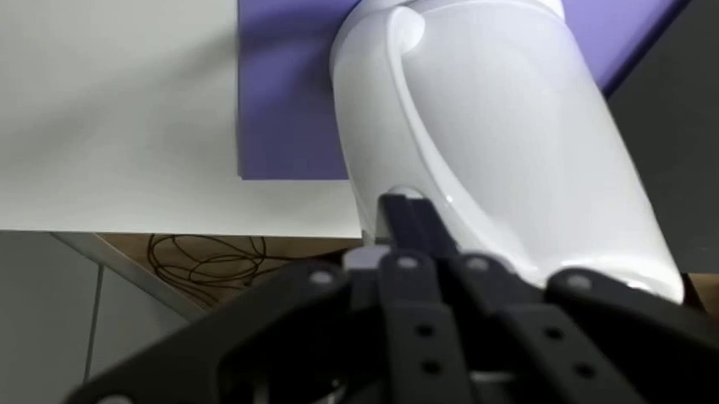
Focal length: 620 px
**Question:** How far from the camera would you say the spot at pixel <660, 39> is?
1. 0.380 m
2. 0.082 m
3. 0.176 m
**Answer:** 1

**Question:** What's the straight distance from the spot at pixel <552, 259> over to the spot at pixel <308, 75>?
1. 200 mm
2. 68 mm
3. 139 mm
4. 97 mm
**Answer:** 1

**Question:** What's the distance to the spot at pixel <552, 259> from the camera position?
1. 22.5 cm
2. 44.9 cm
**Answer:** 1

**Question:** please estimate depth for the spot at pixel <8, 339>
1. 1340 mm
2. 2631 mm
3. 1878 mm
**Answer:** 1

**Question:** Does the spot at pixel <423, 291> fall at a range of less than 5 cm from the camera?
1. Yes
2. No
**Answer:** 2

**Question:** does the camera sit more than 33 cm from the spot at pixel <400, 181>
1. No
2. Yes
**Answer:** 1

